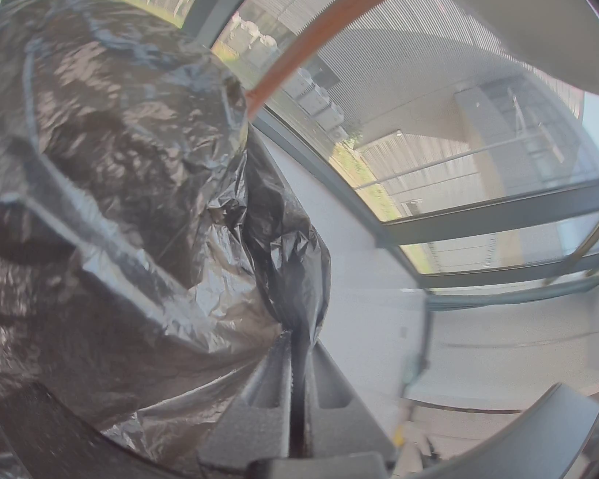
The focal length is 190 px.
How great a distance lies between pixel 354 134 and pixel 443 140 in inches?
16.40

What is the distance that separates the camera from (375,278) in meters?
1.372

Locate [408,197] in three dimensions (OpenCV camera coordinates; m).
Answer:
(0.670, -0.252, 1.049)

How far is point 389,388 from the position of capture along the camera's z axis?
1.467 meters

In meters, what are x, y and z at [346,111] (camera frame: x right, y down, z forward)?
(0.192, -0.509, 0.655)

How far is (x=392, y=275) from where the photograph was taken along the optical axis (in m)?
1.639

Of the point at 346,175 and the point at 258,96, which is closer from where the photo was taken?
the point at 258,96

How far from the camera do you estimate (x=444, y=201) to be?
0.995 m

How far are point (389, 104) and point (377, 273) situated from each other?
45.70 inches

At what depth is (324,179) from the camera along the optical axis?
3.316 ft

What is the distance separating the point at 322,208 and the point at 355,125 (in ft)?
1.461

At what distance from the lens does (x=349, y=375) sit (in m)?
0.993

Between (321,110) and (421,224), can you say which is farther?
(421,224)

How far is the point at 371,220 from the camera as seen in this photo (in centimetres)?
133.0

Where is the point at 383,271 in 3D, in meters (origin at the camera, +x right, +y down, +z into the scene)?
(0.691, 0.266, 1.478)

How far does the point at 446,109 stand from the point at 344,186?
674 mm

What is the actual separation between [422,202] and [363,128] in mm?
653

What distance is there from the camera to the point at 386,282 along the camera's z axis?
4.982ft

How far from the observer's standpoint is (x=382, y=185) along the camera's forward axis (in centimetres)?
102.8

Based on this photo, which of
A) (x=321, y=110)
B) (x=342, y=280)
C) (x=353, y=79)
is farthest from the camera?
(x=342, y=280)

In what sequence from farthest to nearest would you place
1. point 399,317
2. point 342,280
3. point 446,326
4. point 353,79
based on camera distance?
1. point 446,326
2. point 399,317
3. point 342,280
4. point 353,79

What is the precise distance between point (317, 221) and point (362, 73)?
66.9cm
